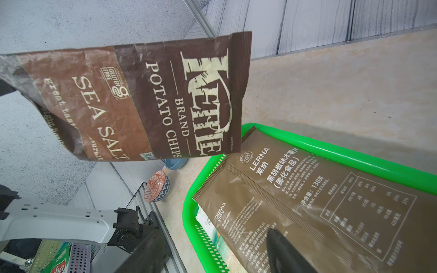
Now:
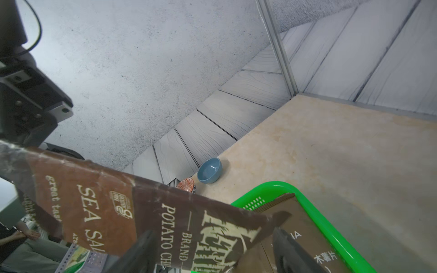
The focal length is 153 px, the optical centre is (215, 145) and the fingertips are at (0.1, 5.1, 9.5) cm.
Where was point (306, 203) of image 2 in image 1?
[265, 128]
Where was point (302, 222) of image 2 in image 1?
[268, 141]
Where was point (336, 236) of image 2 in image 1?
[295, 138]
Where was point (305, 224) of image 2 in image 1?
[270, 141]
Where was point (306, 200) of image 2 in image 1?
[265, 127]
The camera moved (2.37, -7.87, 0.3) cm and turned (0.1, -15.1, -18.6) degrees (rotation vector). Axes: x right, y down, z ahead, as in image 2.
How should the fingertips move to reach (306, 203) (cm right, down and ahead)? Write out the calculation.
Same point in image 1: (265, 128)
Lens distortion: small, but non-square pixels can throw off triangulation
Estimated depth ≈ 27.3 cm
Right of the camera ≈ 16.2 cm
Down from the camera ≈ 9.6 cm
Offset = (right, down, depth) − fingertips = (16.2, 9.6, 27.3) − (0.1, 5.1, 9.5) = (16.1, 4.5, 17.8) cm
If I closed now, would that point be between the fingertips? no
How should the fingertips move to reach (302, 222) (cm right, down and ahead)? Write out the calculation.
Same point in image 1: (268, 141)
Lens distortion: small, but non-square pixels can throw off triangulation
Estimated depth ≈ 24.5 cm
Right of the camera ≈ 14.0 cm
Down from the camera ≈ 11.5 cm
Offset = (right, down, depth) − fingertips = (14.0, 11.5, 24.5) − (0.1, 5.1, 9.5) = (13.9, 6.4, 15.0) cm
If I closed now, would that point be between the fingertips? no
